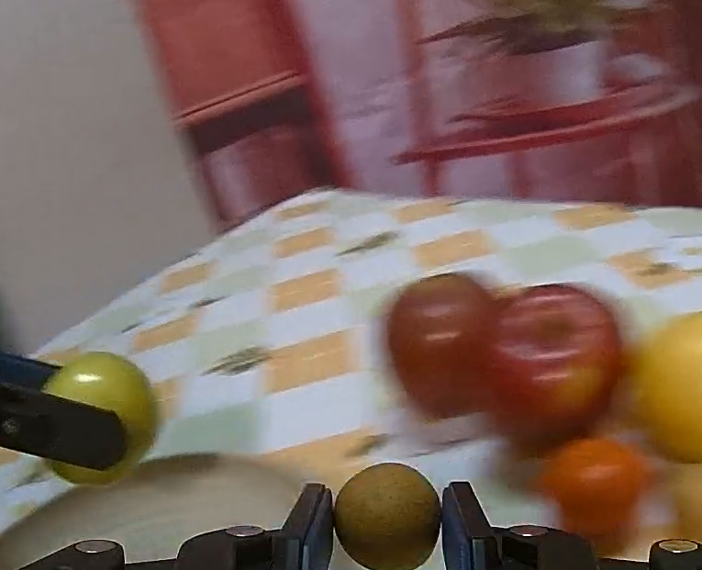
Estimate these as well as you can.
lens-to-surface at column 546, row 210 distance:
50.4 centimeters
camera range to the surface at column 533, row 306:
25.2 centimeters
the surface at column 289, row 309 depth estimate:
46.5 centimeters
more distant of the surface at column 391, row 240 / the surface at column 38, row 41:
the surface at column 38, row 41
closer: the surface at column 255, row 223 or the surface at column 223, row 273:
the surface at column 223, row 273
